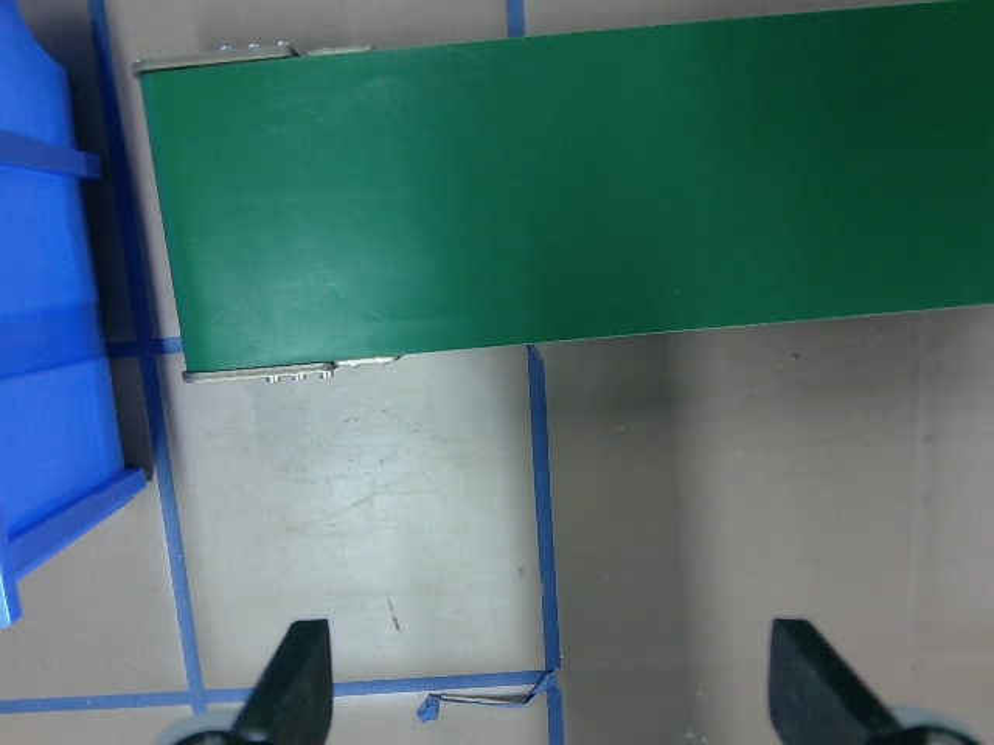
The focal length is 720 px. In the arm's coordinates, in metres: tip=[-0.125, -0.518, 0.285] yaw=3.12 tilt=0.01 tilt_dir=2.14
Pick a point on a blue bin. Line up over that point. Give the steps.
Blue bin: pixel (64, 474)
Going straight down, the gripper lands at: (522, 412)
Error right in the picture ≈ -0.249 m
Error up in the picture ≈ -0.017 m
Picture right, in the arm's axes = (cos(yaw), sin(yaw)) = (cos(3.12), sin(3.12)) = (-1.000, 0.022)
Picture up, in the arm's axes = (-sin(yaw), cos(yaw)) = (-0.022, -1.000)
Move = error right * picture right + error up * picture up = -0.249 * (-1.000, 0.022) + (-0.017) * (-0.022, -1.000) = (0.249, 0.012) m
Target = tip + move = (-0.125, -0.518) + (0.249, 0.012) = (0.124, -0.506) m
Length of the move = sqrt(0.249^2 + 0.012^2) = 0.249 m
Lined up already (within 0.02 m)? 0.249 >= 0.02, so no
